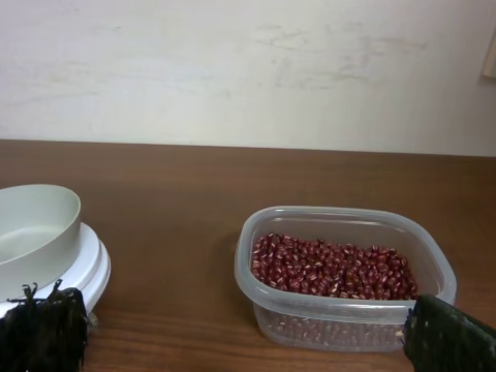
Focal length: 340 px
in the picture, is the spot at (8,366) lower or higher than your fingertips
lower
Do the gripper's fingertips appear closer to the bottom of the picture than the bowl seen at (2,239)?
yes
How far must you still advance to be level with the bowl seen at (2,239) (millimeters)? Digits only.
194
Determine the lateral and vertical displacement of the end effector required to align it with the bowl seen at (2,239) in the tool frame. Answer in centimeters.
23.9 to the left; 10.8 down
